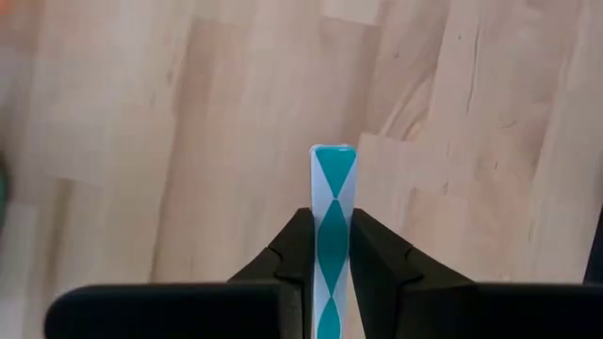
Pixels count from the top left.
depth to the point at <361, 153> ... 23 cm.
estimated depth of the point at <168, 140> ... 23 cm.
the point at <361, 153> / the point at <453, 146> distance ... 7 cm.
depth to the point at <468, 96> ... 23 cm.
